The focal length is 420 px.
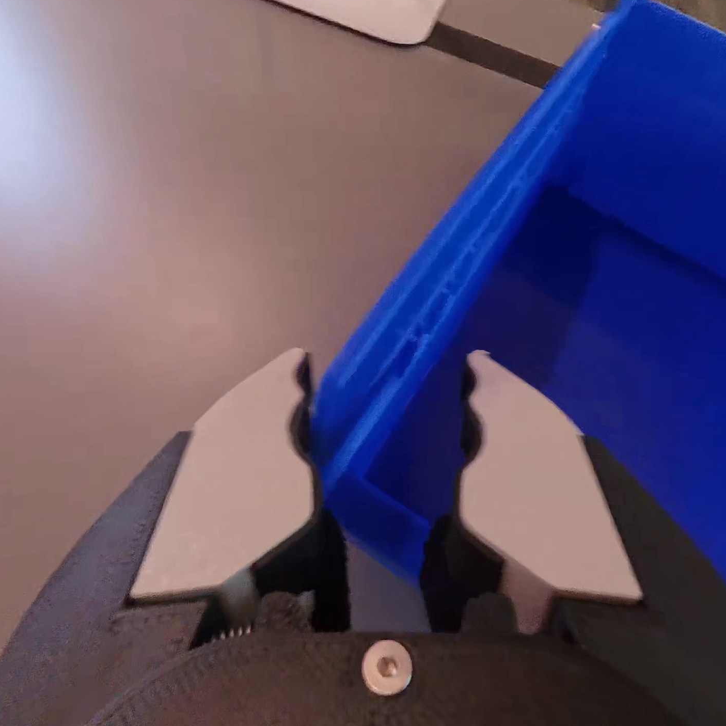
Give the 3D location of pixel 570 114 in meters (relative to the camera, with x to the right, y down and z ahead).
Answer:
(0.112, -0.132, 0.223)

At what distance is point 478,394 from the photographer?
0.339ft

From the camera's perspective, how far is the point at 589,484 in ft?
0.252

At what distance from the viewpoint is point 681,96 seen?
22.9 cm

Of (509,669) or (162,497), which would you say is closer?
(509,669)

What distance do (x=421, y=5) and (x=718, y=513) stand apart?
0.455m

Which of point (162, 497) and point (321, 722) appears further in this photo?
point (162, 497)

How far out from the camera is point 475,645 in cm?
5.0

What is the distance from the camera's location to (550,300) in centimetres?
24.4

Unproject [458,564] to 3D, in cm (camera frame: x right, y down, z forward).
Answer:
(1.7, 3.6, 7.1)

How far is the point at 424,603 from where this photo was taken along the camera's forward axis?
0.522 ft

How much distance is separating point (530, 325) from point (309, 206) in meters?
0.148

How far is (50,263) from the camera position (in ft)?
0.707

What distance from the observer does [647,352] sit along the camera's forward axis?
0.769 ft

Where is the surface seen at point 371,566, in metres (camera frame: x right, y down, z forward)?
(0.004, 0.084, 0.165)

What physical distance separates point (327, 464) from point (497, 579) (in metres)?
0.057

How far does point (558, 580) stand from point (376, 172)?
0.270 m

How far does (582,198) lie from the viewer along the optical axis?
290 mm

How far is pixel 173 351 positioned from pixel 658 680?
0.661 feet

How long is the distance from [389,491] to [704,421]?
182mm
